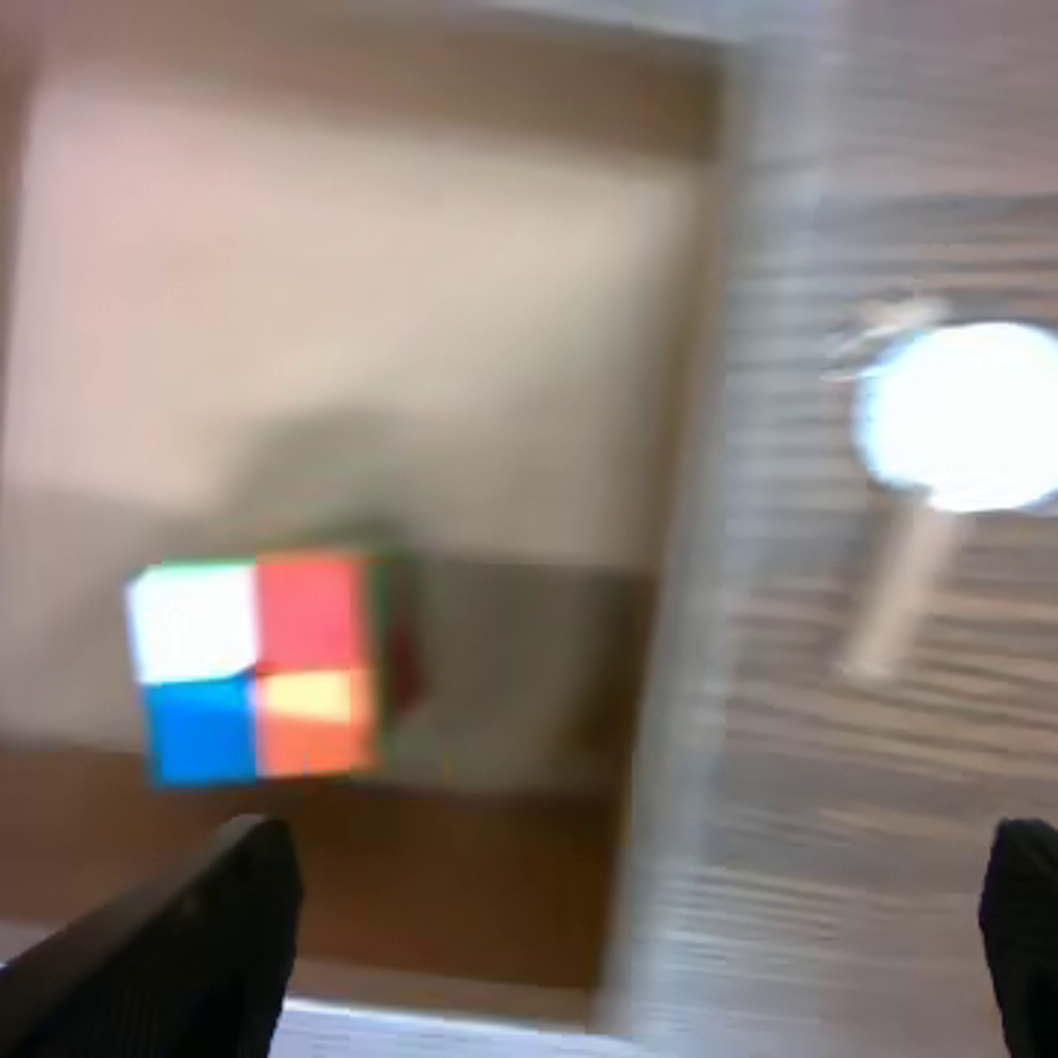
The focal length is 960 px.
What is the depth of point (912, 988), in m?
0.29
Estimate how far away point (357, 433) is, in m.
0.26
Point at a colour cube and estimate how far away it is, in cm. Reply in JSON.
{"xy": [268, 636], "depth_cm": 21.6}
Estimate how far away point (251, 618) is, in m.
0.22
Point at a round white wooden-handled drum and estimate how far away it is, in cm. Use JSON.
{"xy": [980, 395], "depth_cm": 25.7}
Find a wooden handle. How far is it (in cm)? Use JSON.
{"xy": [930, 530], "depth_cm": 26.1}
